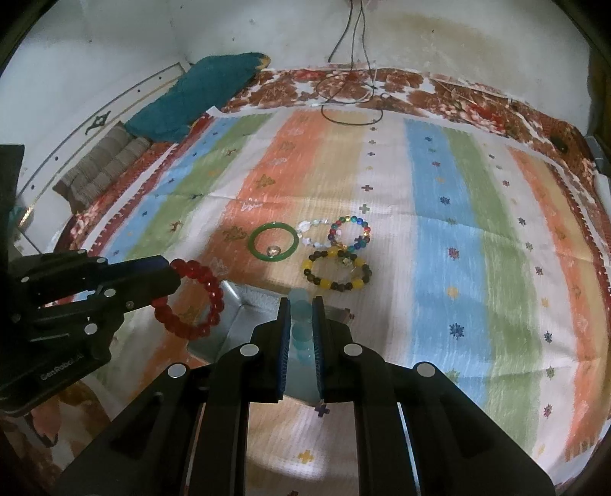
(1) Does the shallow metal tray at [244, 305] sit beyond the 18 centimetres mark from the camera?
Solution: yes
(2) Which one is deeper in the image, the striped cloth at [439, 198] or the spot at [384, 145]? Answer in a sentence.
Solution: Comparing how far the spot at [384, 145] and the striped cloth at [439, 198] are from the camera, the farther is the spot at [384, 145].
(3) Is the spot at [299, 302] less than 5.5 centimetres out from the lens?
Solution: no
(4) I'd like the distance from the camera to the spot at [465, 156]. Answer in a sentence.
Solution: The camera sees the spot at [465, 156] at a depth of 42.5 centimetres.
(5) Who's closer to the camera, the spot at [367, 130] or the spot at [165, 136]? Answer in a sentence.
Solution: Looking at the spot at [367, 130] and the spot at [165, 136], what sits nearer the lens is the spot at [367, 130].
